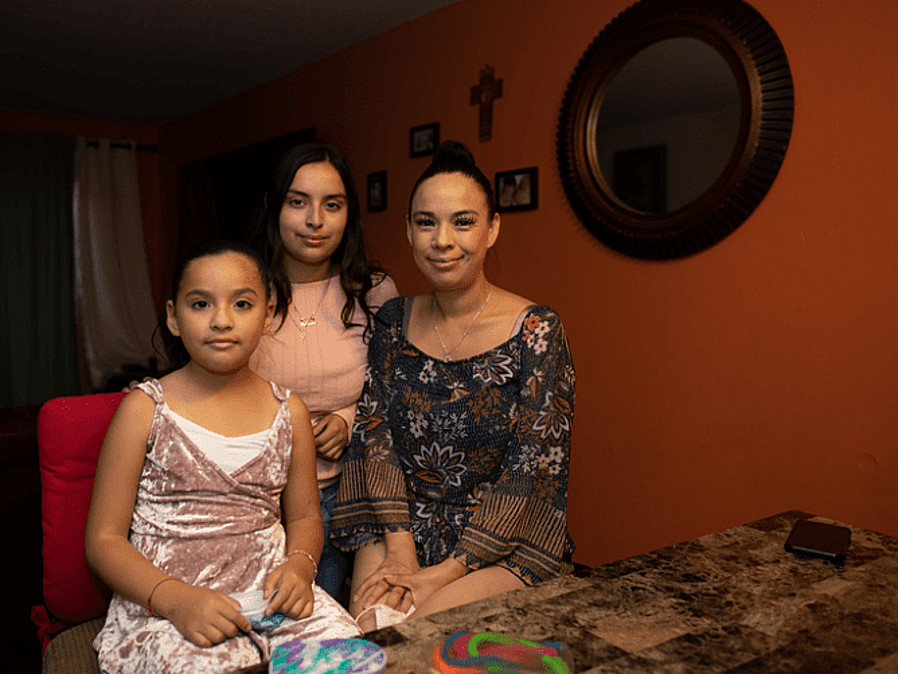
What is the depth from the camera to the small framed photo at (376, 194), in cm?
411.7
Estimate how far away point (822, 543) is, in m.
1.05
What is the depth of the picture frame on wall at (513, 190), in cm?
325.4
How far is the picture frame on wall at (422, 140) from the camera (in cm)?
375.8
